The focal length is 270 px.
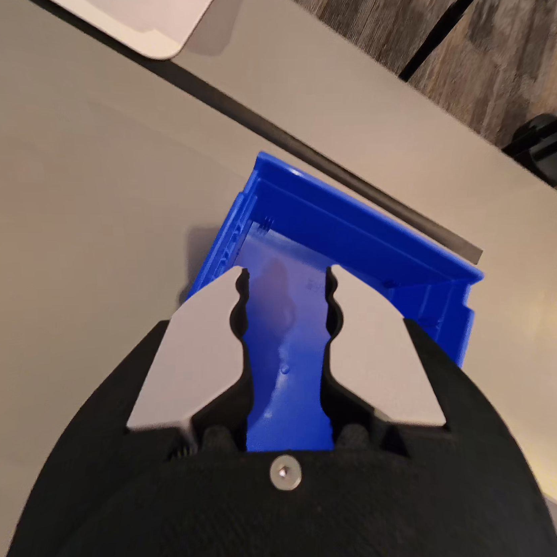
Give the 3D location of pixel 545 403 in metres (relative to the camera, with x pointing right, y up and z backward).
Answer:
(0.401, -0.187, -0.379)

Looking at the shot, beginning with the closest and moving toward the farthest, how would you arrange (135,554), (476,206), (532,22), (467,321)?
(135,554), (467,321), (476,206), (532,22)

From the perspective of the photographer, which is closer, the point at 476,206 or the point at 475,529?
the point at 475,529

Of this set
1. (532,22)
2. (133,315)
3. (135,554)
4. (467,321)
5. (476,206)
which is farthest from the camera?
(532,22)

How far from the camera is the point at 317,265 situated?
0.299m

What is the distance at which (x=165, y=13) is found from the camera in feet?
0.968

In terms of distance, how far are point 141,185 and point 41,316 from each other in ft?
0.478

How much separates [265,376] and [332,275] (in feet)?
0.609

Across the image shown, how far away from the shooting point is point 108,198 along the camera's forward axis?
0.870 ft

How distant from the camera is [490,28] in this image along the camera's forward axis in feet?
4.730

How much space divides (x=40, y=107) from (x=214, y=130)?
0.505 feet

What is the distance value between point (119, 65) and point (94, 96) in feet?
0.140

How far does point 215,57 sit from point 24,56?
174mm

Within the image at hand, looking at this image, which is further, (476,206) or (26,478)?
(476,206)

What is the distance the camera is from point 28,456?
0.227 metres

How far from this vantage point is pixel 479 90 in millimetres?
1367

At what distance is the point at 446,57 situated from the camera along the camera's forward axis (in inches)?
53.00

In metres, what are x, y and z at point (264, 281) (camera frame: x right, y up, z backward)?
(-0.014, -0.003, -0.284)

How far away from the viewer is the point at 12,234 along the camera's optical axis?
24.5 cm

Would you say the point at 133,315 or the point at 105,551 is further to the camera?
the point at 133,315

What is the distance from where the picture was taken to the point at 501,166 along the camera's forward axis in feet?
1.252

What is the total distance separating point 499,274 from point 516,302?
4.6cm

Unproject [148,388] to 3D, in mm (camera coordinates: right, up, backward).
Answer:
(-34, -29, -71)
